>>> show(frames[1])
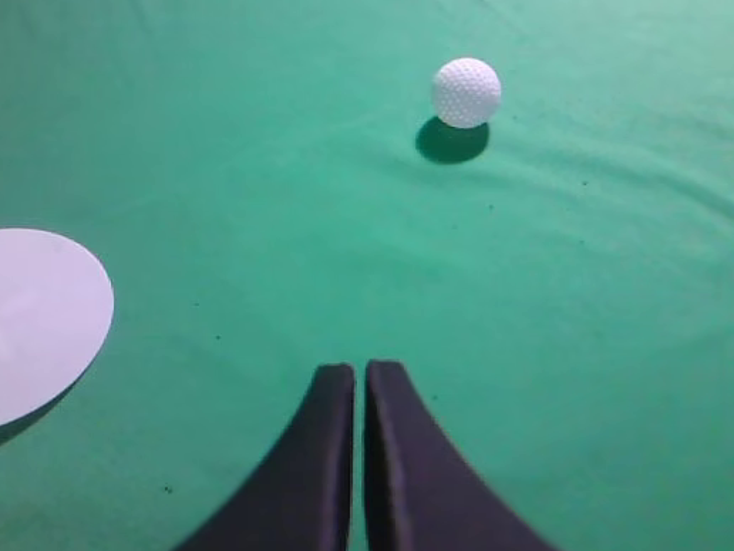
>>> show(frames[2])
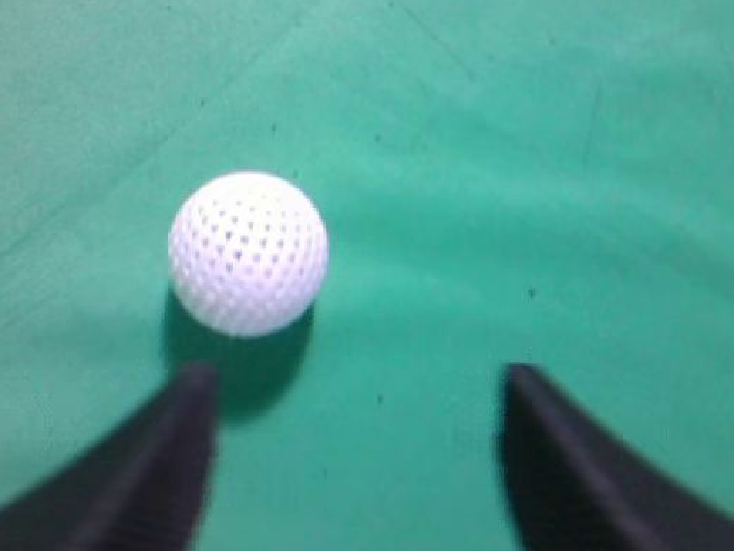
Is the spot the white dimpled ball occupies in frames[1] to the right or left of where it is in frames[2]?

right

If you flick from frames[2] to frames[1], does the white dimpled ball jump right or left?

right

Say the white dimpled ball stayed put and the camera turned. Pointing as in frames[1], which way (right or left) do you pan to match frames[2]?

right

